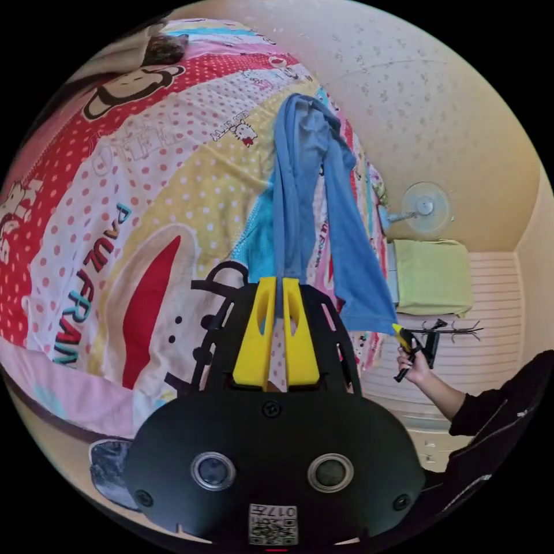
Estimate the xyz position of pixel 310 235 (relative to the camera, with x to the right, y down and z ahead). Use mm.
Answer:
(84, -129, 420)

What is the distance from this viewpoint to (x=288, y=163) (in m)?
0.318

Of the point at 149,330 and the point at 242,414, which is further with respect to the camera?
the point at 149,330

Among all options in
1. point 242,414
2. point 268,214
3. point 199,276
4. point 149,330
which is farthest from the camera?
point 268,214

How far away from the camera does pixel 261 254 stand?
0.953ft

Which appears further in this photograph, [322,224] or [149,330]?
[322,224]

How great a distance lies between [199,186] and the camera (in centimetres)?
19.9

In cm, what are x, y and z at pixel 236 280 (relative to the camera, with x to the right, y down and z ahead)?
(-6.8, -0.5, 25.3)

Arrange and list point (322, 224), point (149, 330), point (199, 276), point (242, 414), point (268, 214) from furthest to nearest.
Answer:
point (322, 224) > point (268, 214) > point (199, 276) > point (149, 330) > point (242, 414)

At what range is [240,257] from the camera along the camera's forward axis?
0.260 meters

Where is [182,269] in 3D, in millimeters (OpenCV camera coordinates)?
(-124, -18, 187)

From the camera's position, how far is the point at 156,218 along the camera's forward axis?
15.8 centimetres

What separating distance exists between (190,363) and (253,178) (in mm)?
323

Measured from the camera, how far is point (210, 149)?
20.0cm

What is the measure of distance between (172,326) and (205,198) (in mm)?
185

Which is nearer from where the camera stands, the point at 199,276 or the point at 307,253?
the point at 199,276

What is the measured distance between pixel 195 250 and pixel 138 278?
8.5cm

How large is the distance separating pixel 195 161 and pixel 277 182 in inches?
6.55

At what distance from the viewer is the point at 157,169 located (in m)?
0.150

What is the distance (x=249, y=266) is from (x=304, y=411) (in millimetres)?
245

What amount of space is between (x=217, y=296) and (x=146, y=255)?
0.368ft

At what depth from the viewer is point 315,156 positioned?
42.5 centimetres

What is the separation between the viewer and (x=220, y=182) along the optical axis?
0.223 metres
